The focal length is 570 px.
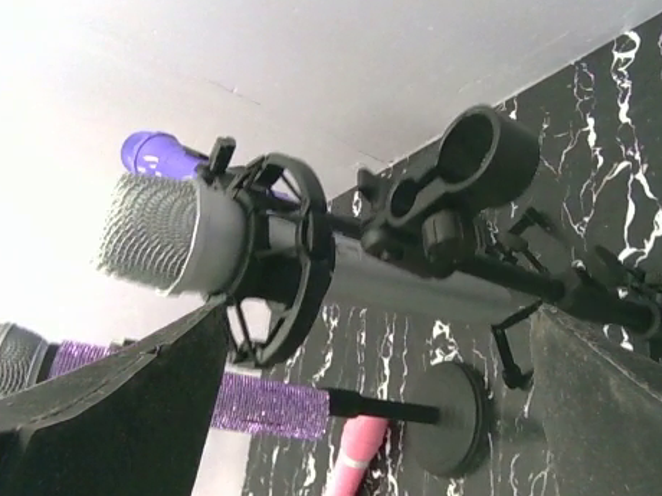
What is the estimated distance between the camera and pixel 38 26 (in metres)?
0.621

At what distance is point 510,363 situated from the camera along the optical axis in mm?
462

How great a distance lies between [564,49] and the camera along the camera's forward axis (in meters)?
0.507

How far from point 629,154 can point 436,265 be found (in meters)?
0.329

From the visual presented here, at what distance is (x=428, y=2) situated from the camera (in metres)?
0.489

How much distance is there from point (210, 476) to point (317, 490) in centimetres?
30.4

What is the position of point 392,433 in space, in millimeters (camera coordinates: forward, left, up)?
(622, -68, -205)

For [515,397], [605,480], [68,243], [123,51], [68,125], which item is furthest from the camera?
[68,243]

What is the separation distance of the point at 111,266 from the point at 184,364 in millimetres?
110

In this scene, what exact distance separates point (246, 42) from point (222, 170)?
0.325 meters

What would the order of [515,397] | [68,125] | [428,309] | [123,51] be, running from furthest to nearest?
[68,125] > [123,51] > [515,397] > [428,309]

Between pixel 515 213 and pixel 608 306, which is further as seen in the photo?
pixel 515 213

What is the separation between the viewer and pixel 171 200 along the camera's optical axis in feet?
0.717

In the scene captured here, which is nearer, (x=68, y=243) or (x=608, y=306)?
(x=608, y=306)

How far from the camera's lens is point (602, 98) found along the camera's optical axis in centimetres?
47.4

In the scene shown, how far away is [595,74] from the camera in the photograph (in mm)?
488

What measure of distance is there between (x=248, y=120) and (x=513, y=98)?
13.38 inches

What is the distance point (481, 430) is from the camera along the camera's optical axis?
19.43 inches

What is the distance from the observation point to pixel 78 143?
886 mm

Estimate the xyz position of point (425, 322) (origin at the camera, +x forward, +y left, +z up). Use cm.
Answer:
(62.2, -10.5, -8.3)

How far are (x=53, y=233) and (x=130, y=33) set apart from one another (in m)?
0.464

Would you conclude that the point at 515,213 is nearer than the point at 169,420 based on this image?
No

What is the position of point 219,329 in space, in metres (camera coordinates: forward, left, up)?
(0.145, 0.028, -0.021)
